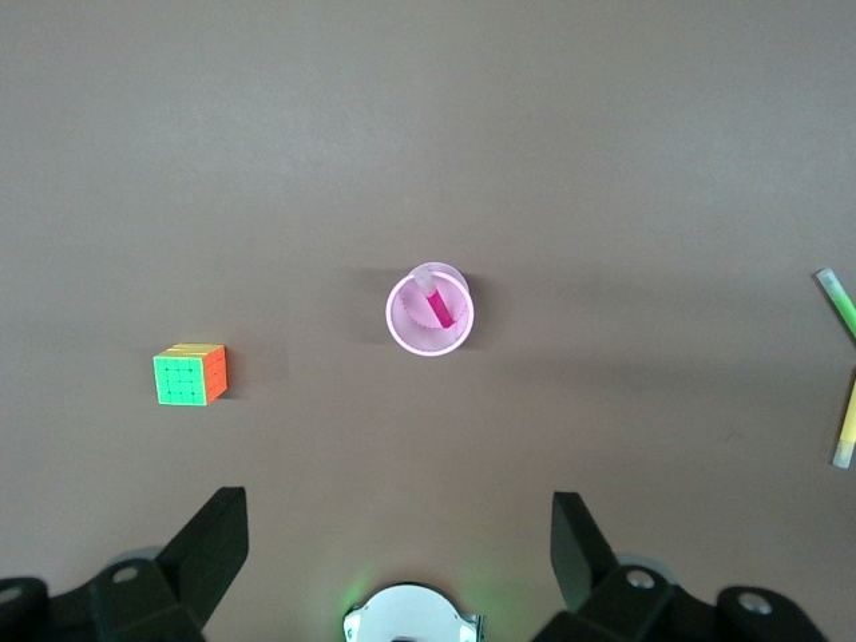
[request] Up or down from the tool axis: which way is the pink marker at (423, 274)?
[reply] Up
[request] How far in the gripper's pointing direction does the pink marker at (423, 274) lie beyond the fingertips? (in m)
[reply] About 0.351 m
